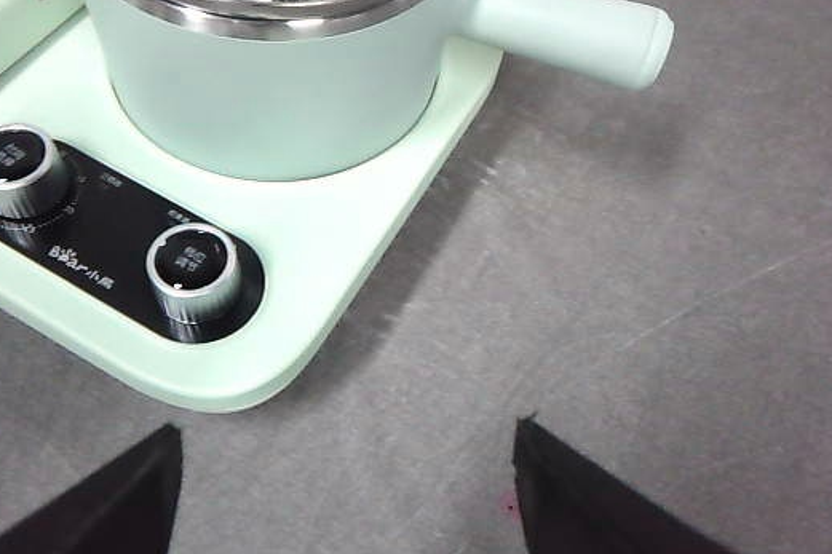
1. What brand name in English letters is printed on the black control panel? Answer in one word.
Bear
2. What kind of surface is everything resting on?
Everything is resting on a flat grey surface with some light scratches.
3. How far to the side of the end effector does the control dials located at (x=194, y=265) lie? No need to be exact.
56 mm left
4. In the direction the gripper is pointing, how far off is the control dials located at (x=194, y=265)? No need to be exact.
143 mm
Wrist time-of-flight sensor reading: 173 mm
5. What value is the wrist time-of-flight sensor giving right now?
The wrist time-of-flight sensor reads 173 mm.
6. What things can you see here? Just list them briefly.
Green cooking appliance, pot with handle, two knobs, dark gripper fingers
